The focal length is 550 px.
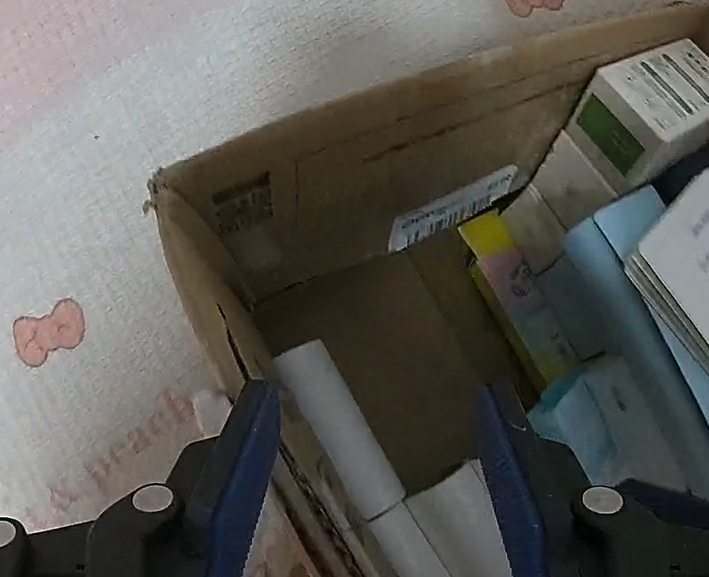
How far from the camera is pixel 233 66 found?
1.163ft

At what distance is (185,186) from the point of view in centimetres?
15.6

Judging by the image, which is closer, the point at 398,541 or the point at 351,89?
the point at 398,541

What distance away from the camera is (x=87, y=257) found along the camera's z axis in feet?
0.985

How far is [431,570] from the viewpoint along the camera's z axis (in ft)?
0.759

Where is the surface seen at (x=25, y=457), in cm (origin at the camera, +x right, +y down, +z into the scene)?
(-19.0, 9.9, 26.5)

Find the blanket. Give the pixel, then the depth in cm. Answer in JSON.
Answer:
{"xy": [85, 18], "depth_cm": 31.7}

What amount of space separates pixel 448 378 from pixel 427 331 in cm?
2.9

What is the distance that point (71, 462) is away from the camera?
27.6cm

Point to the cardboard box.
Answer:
[219,277]

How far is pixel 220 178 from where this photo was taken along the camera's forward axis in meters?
0.163

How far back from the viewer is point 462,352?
30.8cm

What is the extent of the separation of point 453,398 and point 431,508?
0.075 m

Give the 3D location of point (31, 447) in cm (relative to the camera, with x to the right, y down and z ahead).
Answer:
(-18.6, 9.3, 26.8)

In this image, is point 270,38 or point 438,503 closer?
point 438,503

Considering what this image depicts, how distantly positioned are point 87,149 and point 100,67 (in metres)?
0.060

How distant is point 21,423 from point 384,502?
208mm

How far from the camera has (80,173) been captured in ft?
1.002

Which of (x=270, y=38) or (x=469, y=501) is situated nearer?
(x=469, y=501)
